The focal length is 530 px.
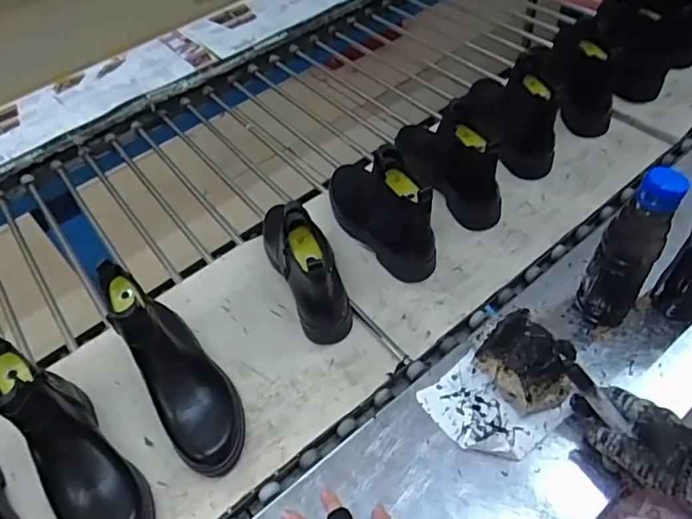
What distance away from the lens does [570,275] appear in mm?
720

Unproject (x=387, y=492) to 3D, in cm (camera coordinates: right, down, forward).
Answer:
(4.5, 25.0, 56.6)

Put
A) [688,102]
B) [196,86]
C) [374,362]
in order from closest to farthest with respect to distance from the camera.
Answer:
[374,362]
[688,102]
[196,86]

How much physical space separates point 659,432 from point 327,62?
100.2 cm

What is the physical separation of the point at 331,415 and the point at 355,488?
103 mm

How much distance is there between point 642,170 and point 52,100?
1.141 meters

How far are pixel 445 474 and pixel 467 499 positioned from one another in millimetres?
32

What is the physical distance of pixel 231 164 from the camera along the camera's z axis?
994 millimetres

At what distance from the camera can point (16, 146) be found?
1029mm

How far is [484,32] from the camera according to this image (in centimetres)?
115.9

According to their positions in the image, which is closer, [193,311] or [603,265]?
[603,265]

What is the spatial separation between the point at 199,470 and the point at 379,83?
0.827 metres

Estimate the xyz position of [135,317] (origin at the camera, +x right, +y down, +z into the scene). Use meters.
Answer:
(-0.235, 0.064, 0.589)

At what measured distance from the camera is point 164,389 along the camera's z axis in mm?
611

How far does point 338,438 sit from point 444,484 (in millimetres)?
139

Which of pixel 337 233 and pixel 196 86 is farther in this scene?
pixel 196 86

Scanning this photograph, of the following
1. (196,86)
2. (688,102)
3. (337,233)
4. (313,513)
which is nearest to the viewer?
(313,513)

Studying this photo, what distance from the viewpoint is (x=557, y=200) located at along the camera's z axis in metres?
0.858

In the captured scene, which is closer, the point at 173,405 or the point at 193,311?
the point at 173,405

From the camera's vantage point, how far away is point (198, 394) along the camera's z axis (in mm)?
634

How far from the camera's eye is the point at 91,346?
2.459 ft

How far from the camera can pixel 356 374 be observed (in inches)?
27.18

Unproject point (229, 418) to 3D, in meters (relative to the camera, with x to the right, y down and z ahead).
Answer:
(-0.141, 0.192, 0.641)
